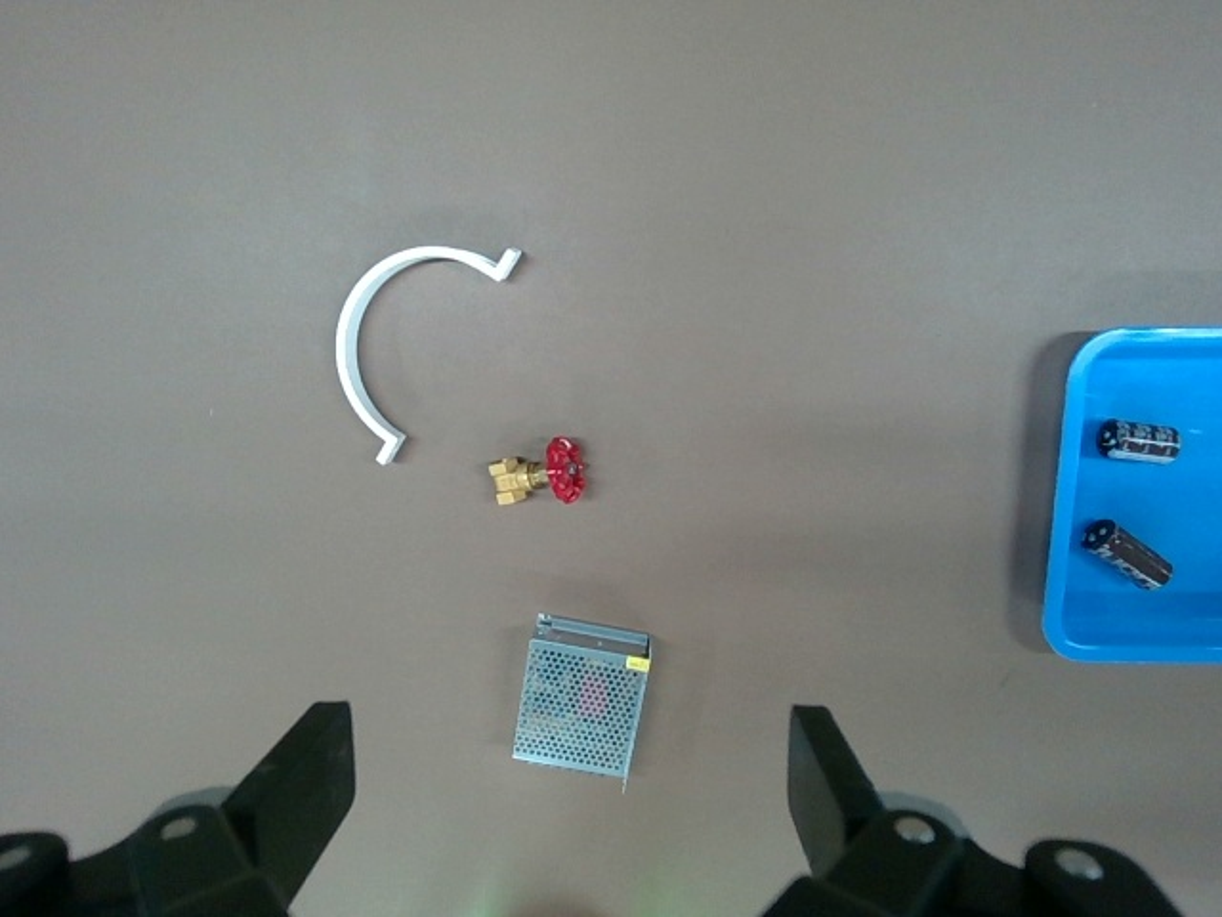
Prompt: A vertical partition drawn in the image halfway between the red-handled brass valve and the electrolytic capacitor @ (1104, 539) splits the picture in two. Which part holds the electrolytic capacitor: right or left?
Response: Right

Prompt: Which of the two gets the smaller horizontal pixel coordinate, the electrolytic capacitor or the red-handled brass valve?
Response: The red-handled brass valve

